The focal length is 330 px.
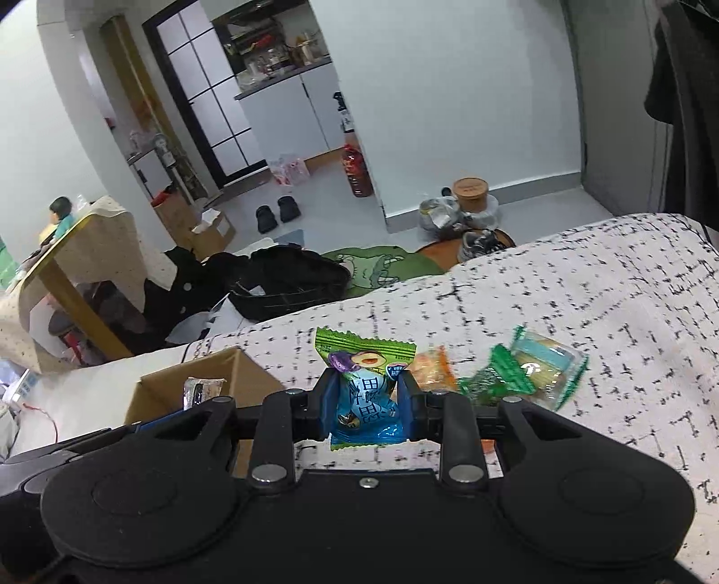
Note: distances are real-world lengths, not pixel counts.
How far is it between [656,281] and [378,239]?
3.809ft

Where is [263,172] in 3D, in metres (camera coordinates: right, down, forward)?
(-0.926, -1.091, 2.730)

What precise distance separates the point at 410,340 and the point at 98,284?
129.1 cm

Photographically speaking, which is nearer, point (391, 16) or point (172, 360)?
point (172, 360)

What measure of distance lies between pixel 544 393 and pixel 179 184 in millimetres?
3071

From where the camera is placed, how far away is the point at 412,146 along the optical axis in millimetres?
1184

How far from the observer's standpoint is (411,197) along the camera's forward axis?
132.7cm

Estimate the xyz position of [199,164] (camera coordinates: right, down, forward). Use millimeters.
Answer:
(-1568, -1216, 2664)

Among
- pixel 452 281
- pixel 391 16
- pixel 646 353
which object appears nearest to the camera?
pixel 646 353

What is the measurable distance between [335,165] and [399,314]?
2.076 meters

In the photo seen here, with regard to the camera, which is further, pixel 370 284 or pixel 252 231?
pixel 252 231

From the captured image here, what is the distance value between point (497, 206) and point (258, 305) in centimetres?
91.5

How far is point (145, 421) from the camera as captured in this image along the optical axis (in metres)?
0.276

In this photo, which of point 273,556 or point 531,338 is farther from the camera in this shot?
point 531,338

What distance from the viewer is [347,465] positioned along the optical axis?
0.887 ft

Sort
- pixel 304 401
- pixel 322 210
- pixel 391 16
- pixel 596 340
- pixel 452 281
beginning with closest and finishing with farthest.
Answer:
pixel 304 401 → pixel 596 340 → pixel 452 281 → pixel 391 16 → pixel 322 210

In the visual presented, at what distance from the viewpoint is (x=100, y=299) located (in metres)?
1.070

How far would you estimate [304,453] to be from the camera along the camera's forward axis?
293mm

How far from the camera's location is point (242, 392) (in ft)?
0.822

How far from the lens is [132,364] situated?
0.488m

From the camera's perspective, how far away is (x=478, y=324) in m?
0.330

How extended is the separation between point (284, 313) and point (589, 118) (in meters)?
1.348

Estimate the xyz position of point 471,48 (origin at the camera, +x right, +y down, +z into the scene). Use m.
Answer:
(0.362, -0.870, 0.906)
